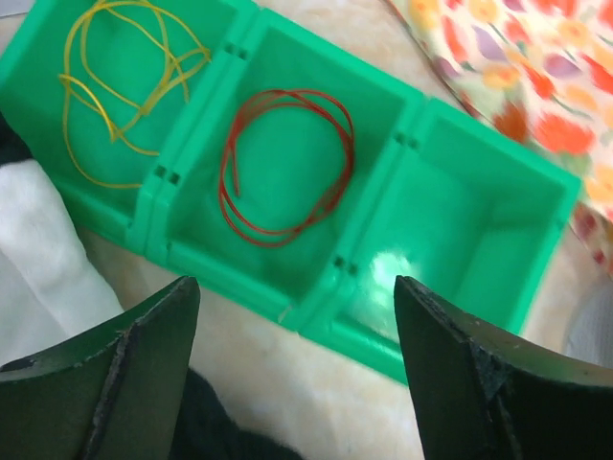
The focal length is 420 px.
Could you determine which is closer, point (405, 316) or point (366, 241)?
point (405, 316)

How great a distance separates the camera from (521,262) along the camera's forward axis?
28.0cm

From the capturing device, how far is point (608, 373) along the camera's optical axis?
0.224 feet

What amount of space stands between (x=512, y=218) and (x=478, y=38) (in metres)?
0.154

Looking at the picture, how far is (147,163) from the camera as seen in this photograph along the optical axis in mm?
317

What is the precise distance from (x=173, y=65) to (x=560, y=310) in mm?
375

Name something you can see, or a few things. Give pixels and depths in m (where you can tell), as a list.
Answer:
- thin yellow cable [69,83]
- thin red cable [346,158]
- green tray [405,115]: 0.265 m

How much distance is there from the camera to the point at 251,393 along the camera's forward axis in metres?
0.320

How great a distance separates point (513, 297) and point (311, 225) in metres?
0.151

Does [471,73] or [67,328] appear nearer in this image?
[67,328]

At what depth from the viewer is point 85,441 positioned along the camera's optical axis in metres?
0.069

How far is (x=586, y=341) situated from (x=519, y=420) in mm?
359

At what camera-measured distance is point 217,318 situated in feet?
1.053

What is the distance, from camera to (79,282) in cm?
23.5

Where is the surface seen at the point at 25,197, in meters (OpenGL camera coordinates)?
(-0.159, 0.018, -0.227)

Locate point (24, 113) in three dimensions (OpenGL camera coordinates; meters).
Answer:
(-0.183, 0.075, -0.261)

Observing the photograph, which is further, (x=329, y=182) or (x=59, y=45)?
(x=329, y=182)

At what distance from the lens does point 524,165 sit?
0.272 meters
